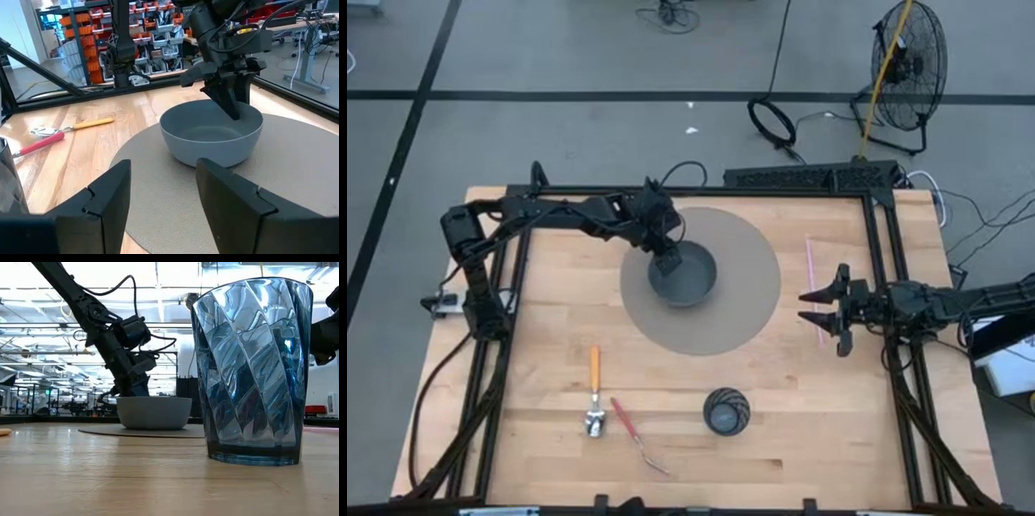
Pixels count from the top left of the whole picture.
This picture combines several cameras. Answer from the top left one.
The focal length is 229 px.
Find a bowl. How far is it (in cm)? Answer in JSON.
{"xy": [210, 134], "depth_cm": 42.9}
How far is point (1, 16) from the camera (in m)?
4.441
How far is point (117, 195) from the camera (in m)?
0.073
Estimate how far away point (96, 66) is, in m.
2.755
